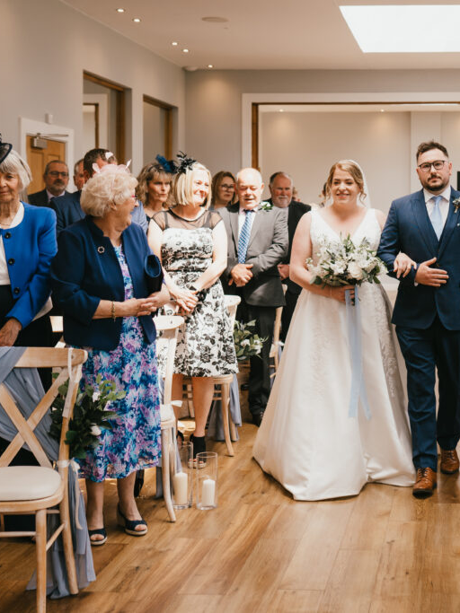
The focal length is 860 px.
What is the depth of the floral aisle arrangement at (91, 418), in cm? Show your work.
Edges: (102, 377), (70, 458)
Actual size ≈ 34.6 cm
Size in the image = √((102 - 70)² + (458 - 377)²) = 87 px
Distance from the camera = focal length × actual size / size in the image = 860 × 34.6 / 87 = 342.0 cm
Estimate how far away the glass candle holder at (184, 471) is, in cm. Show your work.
Edges: (184, 441), (181, 508)
Actual size ≈ 34.9 cm
Size in the image = √((184 - 181)² + (508 - 441)²) = 67 px
Distance from the camera = focal length × actual size / size in the image = 860 × 34.9 / 67 = 448.0 cm
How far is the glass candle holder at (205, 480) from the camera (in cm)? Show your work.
Edges: (205, 451), (205, 509)
Actual size ≈ 29.9 cm
Size in the image = 509 - 451 = 58 px
Distance from the camera = focal length × actual size / size in the image = 860 × 29.9 / 58 = 443.3 cm
